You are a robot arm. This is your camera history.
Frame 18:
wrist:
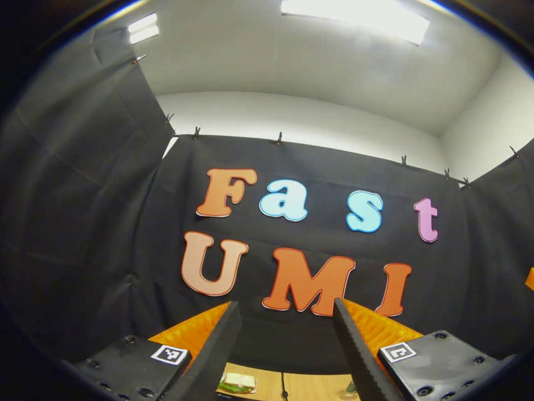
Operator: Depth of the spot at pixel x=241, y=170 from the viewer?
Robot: Relative to the camera, the spot at pixel x=241, y=170 sits at a depth of 105.4 cm.
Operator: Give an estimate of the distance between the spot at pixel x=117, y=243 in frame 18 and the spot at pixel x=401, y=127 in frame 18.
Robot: The real-world distance between the spot at pixel x=117, y=243 in frame 18 and the spot at pixel x=401, y=127 in frame 18 is approximately 304.8 cm.
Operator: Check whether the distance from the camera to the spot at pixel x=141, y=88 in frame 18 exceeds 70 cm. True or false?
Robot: true
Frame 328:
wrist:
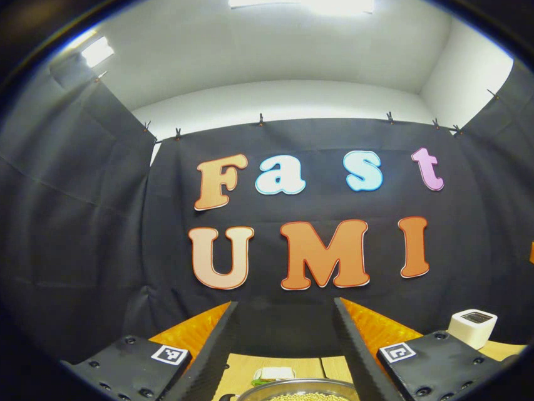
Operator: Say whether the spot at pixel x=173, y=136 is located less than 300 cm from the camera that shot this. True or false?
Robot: true
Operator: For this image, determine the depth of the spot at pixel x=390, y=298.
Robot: The distance between the lens and the spot at pixel x=390, y=298 is 56.6 cm.
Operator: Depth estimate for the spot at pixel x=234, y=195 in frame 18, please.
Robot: The spot at pixel x=234, y=195 in frame 18 is at a depth of 98.0 cm.
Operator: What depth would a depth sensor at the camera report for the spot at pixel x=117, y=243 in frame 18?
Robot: The spot at pixel x=117, y=243 in frame 18 sits 73.0 cm from the camera.
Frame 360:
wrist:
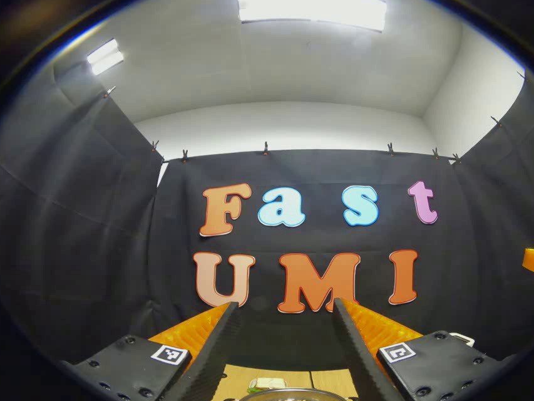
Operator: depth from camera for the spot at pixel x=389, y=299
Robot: The z-distance from the camera to the spot at pixel x=389, y=299 is 62.2 cm.
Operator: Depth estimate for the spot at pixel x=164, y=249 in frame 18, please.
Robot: Relative to the camera, the spot at pixel x=164, y=249 in frame 18 sits at a depth of 88.2 cm.
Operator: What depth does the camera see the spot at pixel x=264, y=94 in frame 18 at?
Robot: The range from the camera to the spot at pixel x=264, y=94 in frame 18 is 217.1 cm.
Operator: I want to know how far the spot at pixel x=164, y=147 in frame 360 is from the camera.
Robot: The z-distance from the camera to the spot at pixel x=164, y=147 in frame 360 is 208.3 cm.
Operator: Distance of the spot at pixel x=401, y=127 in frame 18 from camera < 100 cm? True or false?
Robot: false
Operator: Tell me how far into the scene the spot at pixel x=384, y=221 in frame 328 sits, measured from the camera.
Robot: The range from the camera to the spot at pixel x=384, y=221 in frame 328 is 68.8 cm.
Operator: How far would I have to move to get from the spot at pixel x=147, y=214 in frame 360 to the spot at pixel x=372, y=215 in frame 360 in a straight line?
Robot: Taking depth into account, the spot at pixel x=147, y=214 in frame 360 and the spot at pixel x=372, y=215 in frame 360 are 122.5 cm apart.
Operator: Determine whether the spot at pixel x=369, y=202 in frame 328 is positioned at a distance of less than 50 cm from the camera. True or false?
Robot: false
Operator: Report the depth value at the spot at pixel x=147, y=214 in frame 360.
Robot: The z-distance from the camera to the spot at pixel x=147, y=214 in frame 360 is 104.9 cm.
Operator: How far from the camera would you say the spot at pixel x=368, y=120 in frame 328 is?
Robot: Along the camera's viewing axis, the spot at pixel x=368, y=120 in frame 328 is 90.3 cm out.
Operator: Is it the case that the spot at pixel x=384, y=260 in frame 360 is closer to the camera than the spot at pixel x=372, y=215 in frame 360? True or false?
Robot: true
